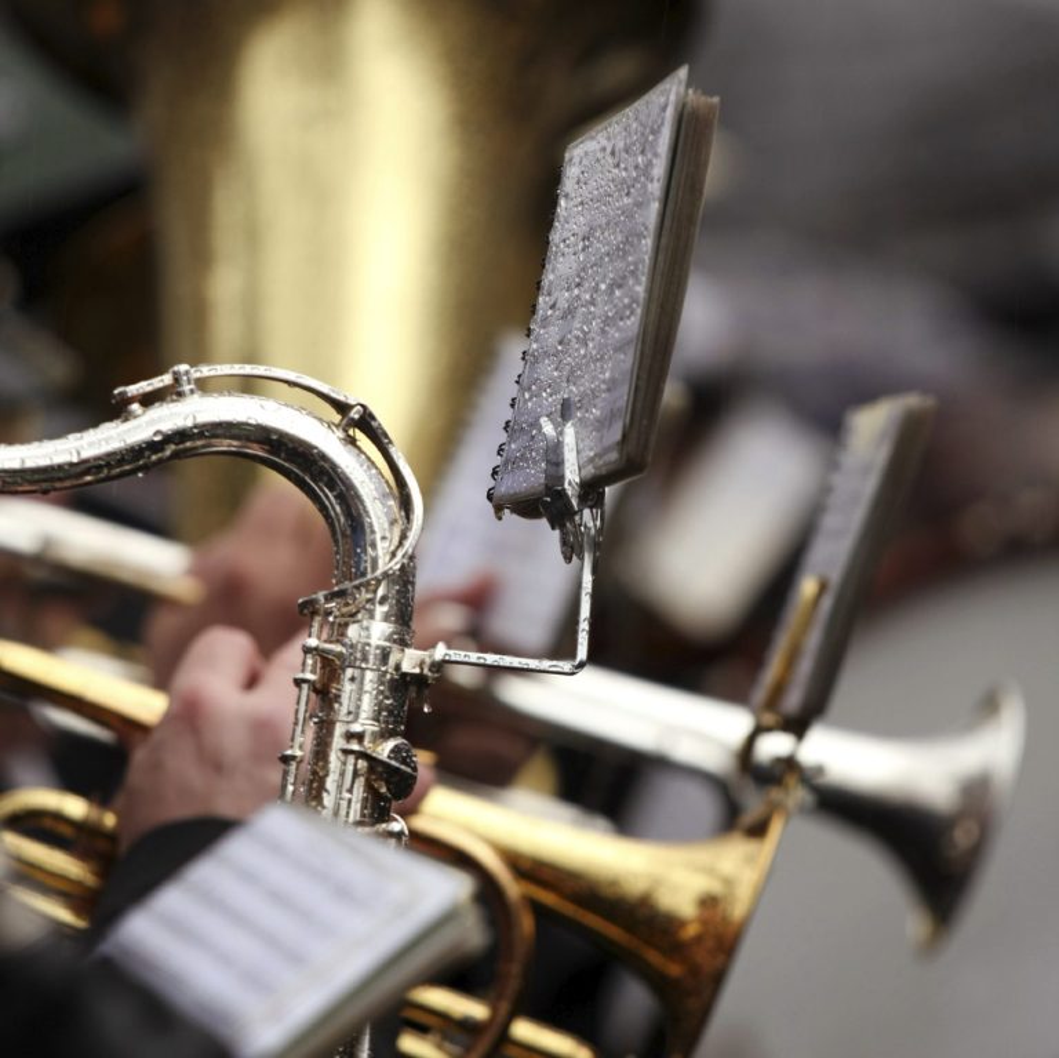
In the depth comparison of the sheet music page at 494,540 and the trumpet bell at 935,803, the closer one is the sheet music page.
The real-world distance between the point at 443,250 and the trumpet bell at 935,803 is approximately 14 inches.
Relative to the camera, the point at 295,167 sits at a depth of 46 inches.
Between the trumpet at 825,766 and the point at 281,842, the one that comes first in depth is the point at 281,842.
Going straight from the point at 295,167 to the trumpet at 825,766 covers 15 inches.
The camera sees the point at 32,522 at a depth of 50 inches.
